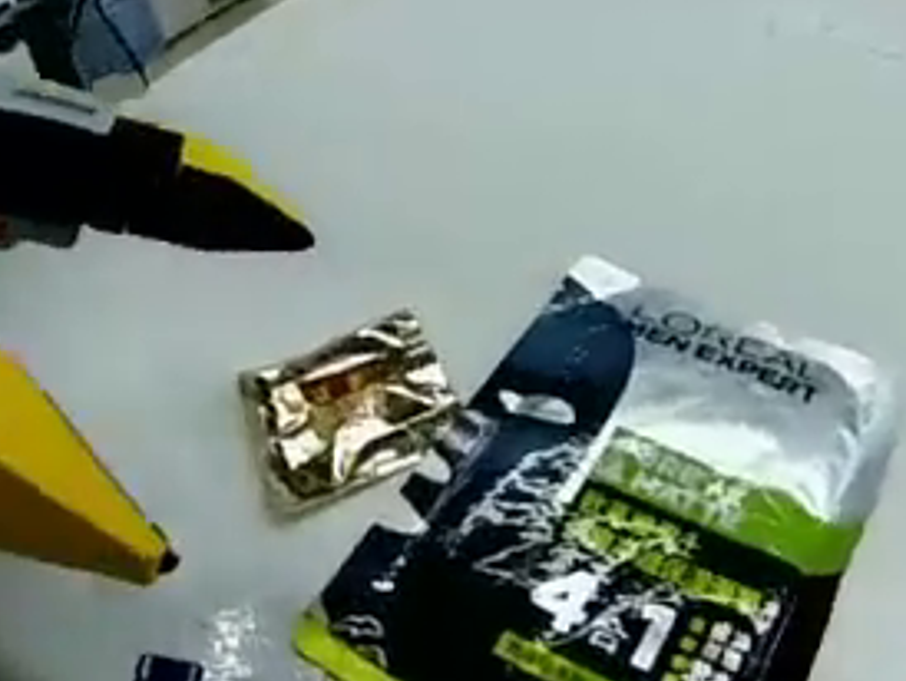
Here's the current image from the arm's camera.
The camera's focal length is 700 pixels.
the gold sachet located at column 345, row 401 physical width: 0.06 m
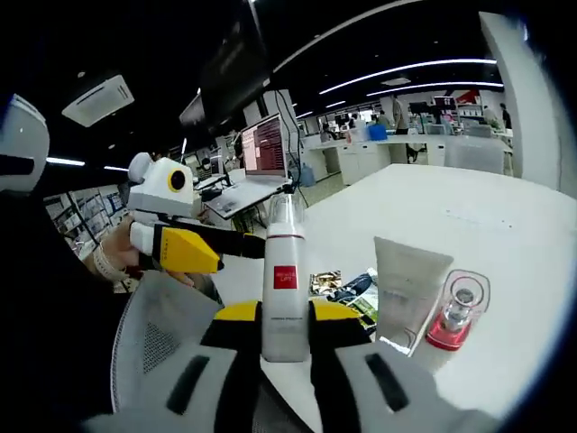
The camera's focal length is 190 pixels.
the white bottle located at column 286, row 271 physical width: 0.03 m
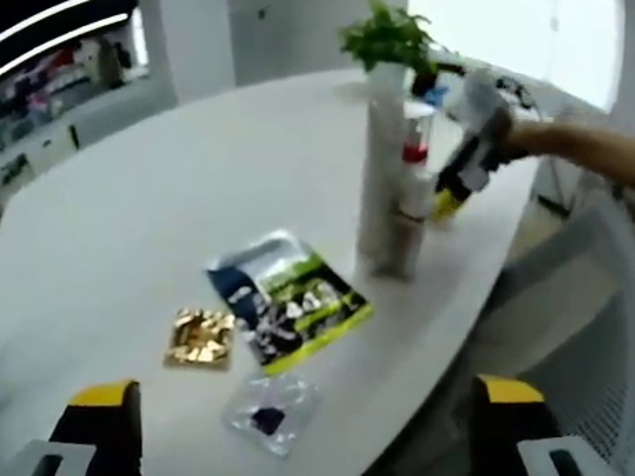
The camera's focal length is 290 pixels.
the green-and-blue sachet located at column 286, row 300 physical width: 0.11 m
